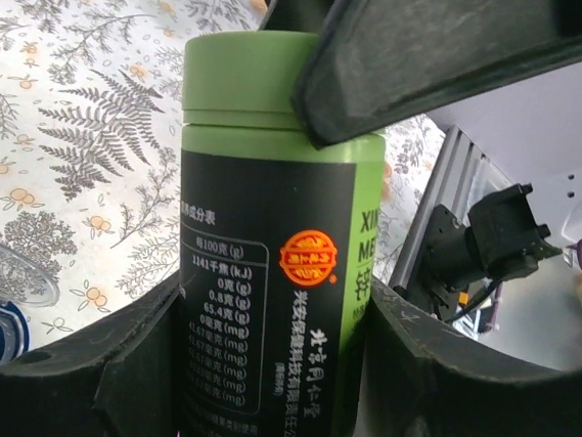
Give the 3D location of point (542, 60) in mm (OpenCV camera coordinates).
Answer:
(49, -31, 87)

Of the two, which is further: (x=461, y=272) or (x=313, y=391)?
(x=461, y=272)

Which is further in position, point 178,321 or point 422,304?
point 422,304

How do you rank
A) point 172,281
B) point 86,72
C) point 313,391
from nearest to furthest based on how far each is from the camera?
point 313,391, point 172,281, point 86,72

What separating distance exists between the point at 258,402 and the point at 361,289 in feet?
0.112

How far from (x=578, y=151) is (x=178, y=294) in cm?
79.1

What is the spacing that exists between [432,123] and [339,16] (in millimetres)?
705

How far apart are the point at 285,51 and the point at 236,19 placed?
0.547 meters

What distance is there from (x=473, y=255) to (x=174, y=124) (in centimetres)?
35.7

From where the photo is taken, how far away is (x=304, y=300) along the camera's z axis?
0.091 metres

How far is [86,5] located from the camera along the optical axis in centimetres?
44.7

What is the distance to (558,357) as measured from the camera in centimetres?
63.0

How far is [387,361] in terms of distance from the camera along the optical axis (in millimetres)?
99

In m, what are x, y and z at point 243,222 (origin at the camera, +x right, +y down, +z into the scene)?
(-0.009, 0.001, 0.088)

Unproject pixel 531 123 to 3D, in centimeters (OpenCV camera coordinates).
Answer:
(38.9, -15.4, 72.1)

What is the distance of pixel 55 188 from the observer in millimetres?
347

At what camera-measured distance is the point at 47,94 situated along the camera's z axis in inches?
14.97

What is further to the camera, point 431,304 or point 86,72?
point 431,304

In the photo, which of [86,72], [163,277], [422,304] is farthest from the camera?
[422,304]

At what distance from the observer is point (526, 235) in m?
0.436

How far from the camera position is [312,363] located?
0.314ft

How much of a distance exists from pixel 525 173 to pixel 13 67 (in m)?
0.768

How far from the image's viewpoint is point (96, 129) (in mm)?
391
